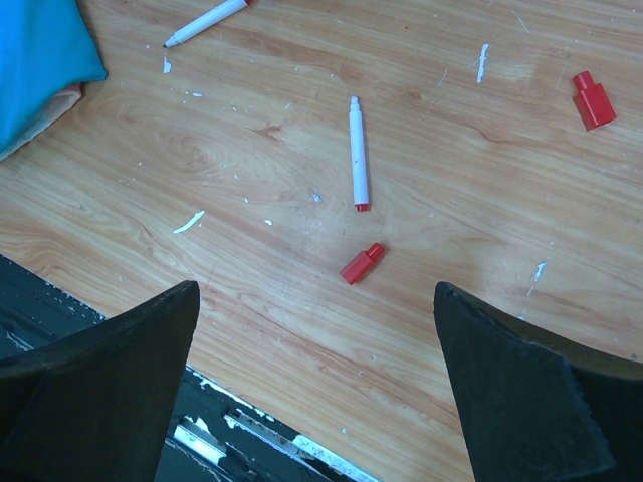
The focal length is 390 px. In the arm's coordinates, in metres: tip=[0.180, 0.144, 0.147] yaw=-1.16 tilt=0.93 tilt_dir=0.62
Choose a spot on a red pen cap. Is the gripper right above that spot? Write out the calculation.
Red pen cap: pixel (354, 271)
Going straight down, the gripper lands at: (359, 273)
Gap right in the image ≈ -0.004 m
Gap up in the image ≈ 0.002 m
Image right, in the arm's axes = (cos(yaw), sin(yaw)) = (cos(-1.16), sin(-1.16)) = (0.399, -0.917)
Image up, in the arm's axes = (-sin(yaw), cos(yaw)) = (0.917, 0.399)
Move = gap right * image right + gap up * image up = -0.004 * (0.399, -0.917) + 0.002 * (0.917, 0.399) = (0.000, 0.004) m
Goal = tip + move = (0.180, 0.144) + (0.000, 0.004) = (0.180, 0.148) m
Length of the move = sqrt(0.000^2 + 0.004^2) = 0.004 m
Lined up (within 0.02 m)? 0.004 < 0.02, so yes
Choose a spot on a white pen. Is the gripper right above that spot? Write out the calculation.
White pen: pixel (360, 185)
Going straight down, the gripper lands at: (359, 273)
Gap right in the image ≈ 0.001 m
Gap up in the image ≈ 0.062 m
Image right, in the arm's axes = (cos(yaw), sin(yaw)) = (cos(-1.16), sin(-1.16)) = (0.399, -0.917)
Image up, in the arm's axes = (-sin(yaw), cos(yaw)) = (0.917, 0.399)
Move = gap right * image right + gap up * image up = 0.001 * (0.399, -0.917) + 0.062 * (0.917, 0.399) = (0.057, 0.024) m
Goal = tip + move = (0.180, 0.144) + (0.057, 0.024) = (0.237, 0.168) m
Length of the move = sqrt(0.057^2 + 0.024^2) = 0.062 m
Lined up (within 0.02 m)? 0.062 >= 0.02, so no
